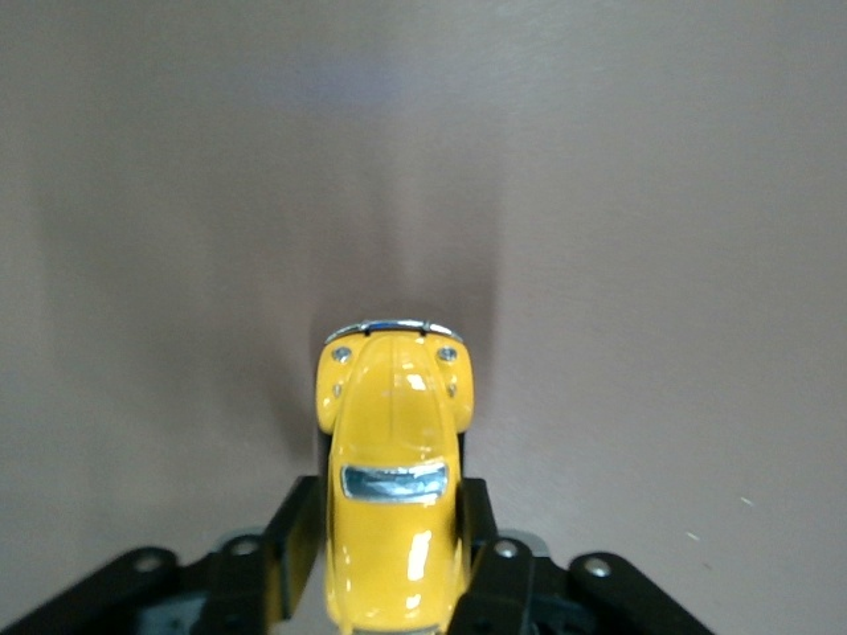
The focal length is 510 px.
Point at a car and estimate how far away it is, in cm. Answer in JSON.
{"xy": [395, 377], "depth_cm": 14.2}
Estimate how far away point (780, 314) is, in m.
0.168
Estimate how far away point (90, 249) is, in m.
0.146
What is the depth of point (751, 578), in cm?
18.7
